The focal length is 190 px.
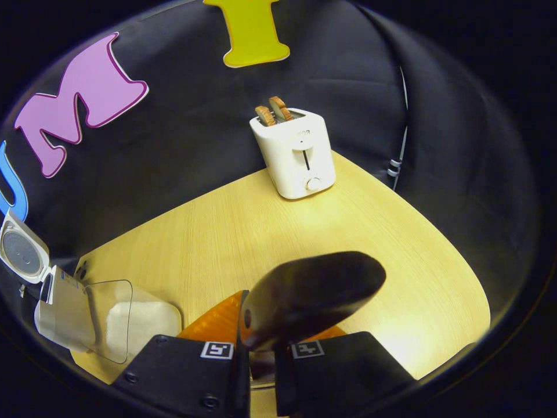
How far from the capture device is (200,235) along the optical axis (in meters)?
0.377

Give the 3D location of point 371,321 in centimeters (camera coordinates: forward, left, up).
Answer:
(17.9, -12.8, -16.2)

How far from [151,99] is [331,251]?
0.463 m

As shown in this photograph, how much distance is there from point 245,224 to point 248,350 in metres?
0.319

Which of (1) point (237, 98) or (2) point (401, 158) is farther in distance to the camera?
(2) point (401, 158)

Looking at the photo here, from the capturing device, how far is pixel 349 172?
414mm

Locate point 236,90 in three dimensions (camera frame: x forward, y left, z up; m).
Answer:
(0.324, 0.081, 0.298)

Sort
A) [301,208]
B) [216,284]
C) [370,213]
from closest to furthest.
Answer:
[216,284], [370,213], [301,208]

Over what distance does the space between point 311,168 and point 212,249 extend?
259 mm

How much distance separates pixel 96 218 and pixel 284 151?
0.573 meters

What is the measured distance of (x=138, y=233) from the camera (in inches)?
17.57

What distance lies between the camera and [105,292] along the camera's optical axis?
7.75 inches

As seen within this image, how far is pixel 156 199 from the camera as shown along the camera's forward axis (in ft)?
1.411

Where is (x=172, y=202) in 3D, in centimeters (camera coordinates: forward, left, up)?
(46.0, 29.6, 2.4)

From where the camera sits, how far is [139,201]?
1.326 ft

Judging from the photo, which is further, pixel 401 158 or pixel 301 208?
pixel 401 158

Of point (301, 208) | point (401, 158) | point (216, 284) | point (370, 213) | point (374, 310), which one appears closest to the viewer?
point (374, 310)

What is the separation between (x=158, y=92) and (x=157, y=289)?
0.457 meters

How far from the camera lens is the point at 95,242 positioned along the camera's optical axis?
410 mm

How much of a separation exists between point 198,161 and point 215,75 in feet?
0.792

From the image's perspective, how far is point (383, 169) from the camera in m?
0.556

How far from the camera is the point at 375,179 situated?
373 millimetres

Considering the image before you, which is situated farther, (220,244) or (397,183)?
(397,183)
